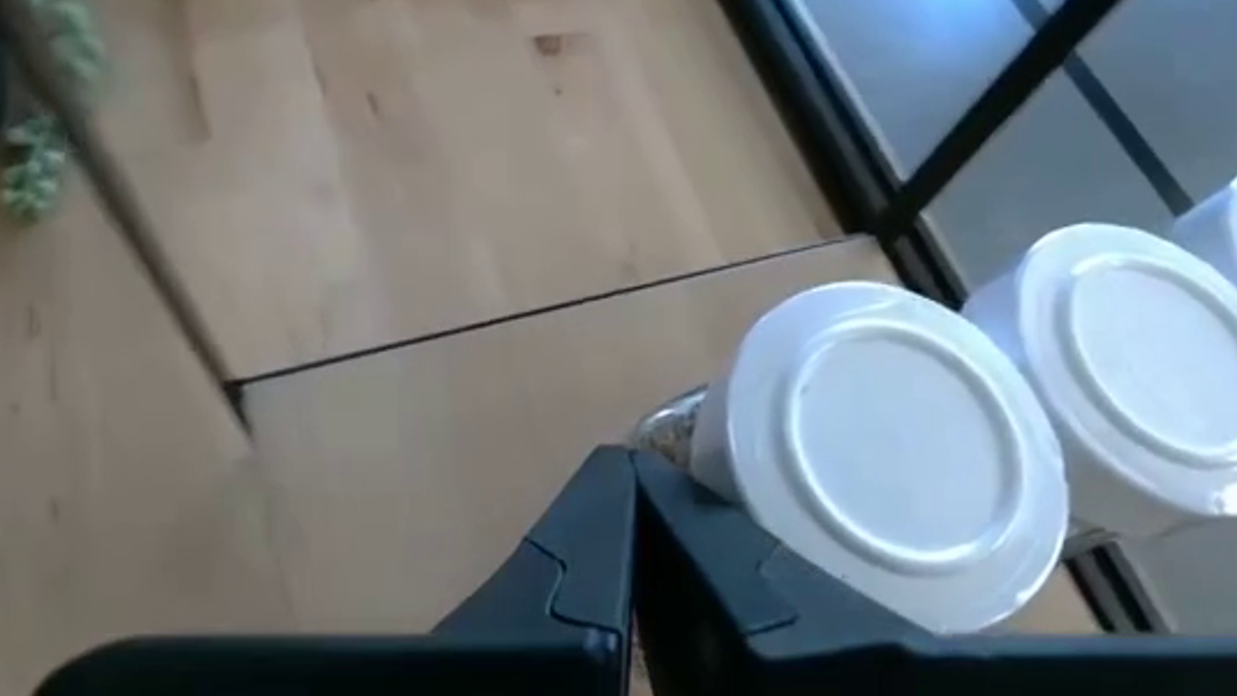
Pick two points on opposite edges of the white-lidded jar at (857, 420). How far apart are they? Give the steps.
True size ≈ 4.4 cm
Endpoints: (740, 342), (1058, 554)
Size in pixels = √((1058 − 740)² + (554 − 342)²) = 382 px
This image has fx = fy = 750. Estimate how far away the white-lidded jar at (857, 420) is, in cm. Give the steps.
Distance from the camera = focal length × true size ÷ size in pixels = 750 × 4.4 ÷ 382 = 8.6 cm
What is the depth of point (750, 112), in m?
0.32
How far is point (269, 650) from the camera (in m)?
0.04
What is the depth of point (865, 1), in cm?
124.6
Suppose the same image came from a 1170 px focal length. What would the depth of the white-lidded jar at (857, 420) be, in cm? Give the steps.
Distance from the camera = focal length × true size ÷ size in pixels = 1170 × 4.4 ÷ 382 = 13.5 cm
